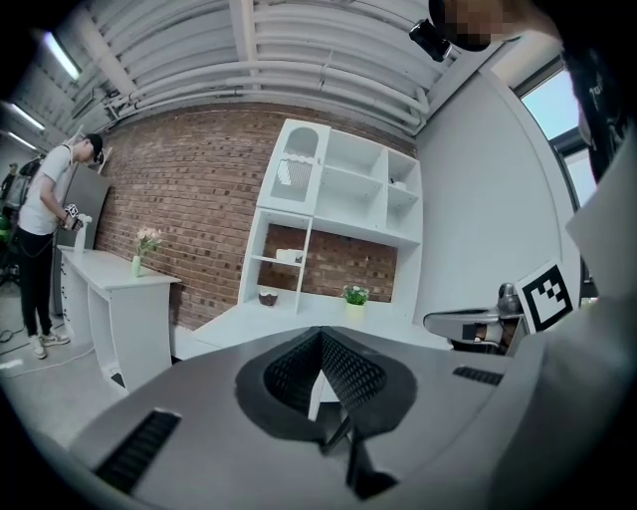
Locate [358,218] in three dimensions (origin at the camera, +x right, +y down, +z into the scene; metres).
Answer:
(0.287, -0.257, 1.039)

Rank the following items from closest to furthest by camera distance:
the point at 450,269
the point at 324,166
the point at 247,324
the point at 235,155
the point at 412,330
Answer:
the point at 247,324 → the point at 412,330 → the point at 324,166 → the point at 450,269 → the point at 235,155

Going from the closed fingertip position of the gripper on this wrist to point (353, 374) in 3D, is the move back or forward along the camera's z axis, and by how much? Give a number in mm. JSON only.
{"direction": "back", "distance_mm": 41}

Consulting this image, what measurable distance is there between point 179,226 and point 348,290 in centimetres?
132.2

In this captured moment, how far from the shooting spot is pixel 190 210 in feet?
3.04

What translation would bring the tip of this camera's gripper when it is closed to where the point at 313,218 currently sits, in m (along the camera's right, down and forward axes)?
(-0.037, -0.239, 0.653)

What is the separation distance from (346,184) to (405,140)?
3.911ft

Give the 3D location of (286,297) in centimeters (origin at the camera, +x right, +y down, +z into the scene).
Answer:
(-20.4, 26.9, 91.2)

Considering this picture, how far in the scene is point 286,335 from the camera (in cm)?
9.3

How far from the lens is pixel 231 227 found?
97.5 cm

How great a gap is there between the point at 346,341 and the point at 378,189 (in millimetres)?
1001

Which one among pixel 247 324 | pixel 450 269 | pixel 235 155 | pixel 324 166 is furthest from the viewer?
pixel 235 155

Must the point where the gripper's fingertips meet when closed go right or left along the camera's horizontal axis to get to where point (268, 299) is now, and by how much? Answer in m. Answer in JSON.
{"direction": "left", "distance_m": 0.257}

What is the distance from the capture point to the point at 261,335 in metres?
0.44

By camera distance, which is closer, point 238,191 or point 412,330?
point 412,330

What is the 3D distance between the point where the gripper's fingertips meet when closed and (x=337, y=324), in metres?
0.62

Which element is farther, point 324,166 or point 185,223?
point 185,223

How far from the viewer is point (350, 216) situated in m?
1.03

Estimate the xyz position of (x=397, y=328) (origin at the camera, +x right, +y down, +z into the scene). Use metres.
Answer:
(0.412, 0.385, 0.688)

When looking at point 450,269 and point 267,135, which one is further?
point 267,135

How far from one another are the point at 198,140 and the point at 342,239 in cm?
159.1

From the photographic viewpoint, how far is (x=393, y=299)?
1.01 metres

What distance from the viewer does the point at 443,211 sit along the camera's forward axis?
100.7 centimetres

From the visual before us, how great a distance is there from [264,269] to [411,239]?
0.97 meters

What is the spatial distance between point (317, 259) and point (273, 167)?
643 millimetres

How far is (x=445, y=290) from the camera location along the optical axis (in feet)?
2.98

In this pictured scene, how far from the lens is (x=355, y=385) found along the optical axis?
0.07 m
